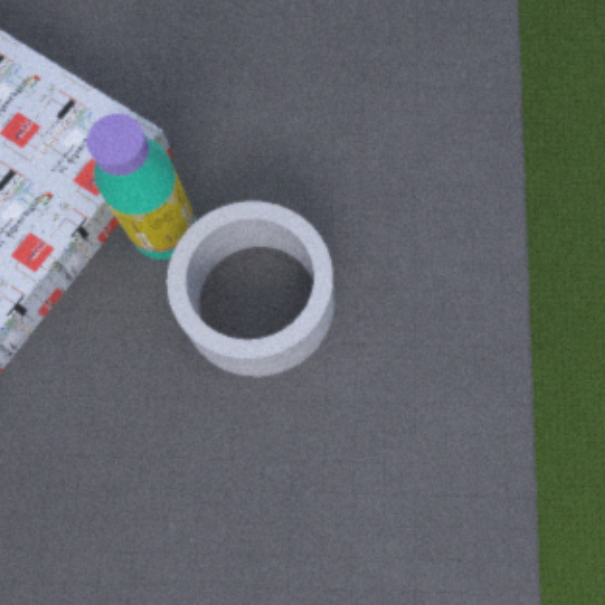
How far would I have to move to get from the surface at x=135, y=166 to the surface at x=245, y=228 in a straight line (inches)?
3.8
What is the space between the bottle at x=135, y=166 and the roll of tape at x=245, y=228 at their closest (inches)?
0.4
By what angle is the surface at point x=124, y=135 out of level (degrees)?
0
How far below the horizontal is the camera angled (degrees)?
72
